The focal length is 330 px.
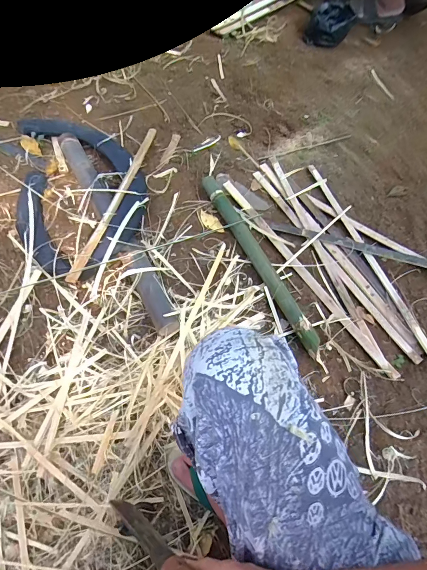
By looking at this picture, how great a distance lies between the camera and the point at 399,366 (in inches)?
30.29

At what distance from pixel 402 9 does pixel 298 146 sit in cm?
107.6

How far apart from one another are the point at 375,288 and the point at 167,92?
1.017 m

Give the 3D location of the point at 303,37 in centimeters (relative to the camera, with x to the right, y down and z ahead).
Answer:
(39.1, -106.6, 153.8)

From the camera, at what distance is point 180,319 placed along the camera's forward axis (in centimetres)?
76.0

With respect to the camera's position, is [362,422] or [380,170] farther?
[380,170]

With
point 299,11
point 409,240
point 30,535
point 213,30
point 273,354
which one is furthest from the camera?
point 299,11

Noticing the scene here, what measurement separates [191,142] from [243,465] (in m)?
1.079

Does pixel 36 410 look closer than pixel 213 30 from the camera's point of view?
Yes

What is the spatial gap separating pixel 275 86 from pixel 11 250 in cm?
112.9

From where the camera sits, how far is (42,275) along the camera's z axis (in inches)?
33.07

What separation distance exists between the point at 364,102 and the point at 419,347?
99.6 centimetres

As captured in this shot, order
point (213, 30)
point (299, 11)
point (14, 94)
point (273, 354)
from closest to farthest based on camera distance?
1. point (273, 354)
2. point (14, 94)
3. point (213, 30)
4. point (299, 11)

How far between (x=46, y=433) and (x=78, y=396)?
91mm

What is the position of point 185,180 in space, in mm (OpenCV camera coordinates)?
(-86, -322, 1068)

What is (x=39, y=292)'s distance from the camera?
828 mm

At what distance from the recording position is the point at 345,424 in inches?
27.92

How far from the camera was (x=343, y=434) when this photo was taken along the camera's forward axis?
0.700 meters

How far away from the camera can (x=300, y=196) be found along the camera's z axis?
3.382ft

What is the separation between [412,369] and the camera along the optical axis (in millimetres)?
768

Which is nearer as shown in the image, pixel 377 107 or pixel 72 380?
pixel 72 380

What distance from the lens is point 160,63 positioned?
138.5 centimetres

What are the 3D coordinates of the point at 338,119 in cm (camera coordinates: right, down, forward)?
(45.1, -59.2, 125.6)
